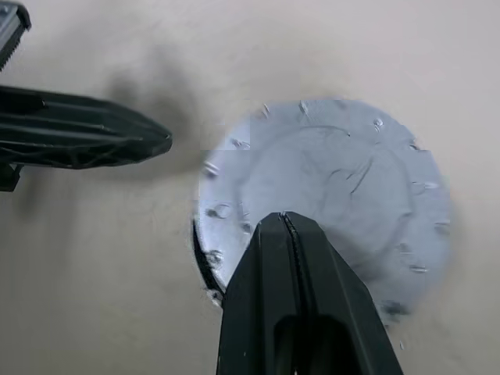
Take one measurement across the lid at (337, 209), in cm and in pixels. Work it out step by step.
Real size: about 8.6 cm
Endpoints: (199, 191), (450, 224)
Size in pixels = sqrt((450 - 199)^2 + (224 - 191)^2) = 253 px
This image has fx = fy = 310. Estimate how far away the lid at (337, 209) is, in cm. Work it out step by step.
Depth = focal length * real size / size in pixels = 310 * 8.6 / 253 = 10.5 cm
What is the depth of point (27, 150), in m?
0.127
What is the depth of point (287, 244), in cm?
7.3
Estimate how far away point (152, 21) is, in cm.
23.1
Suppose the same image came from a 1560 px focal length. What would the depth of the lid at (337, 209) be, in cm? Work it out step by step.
Depth = focal length * real size / size in pixels = 1560 * 8.6 / 253 = 53.0 cm
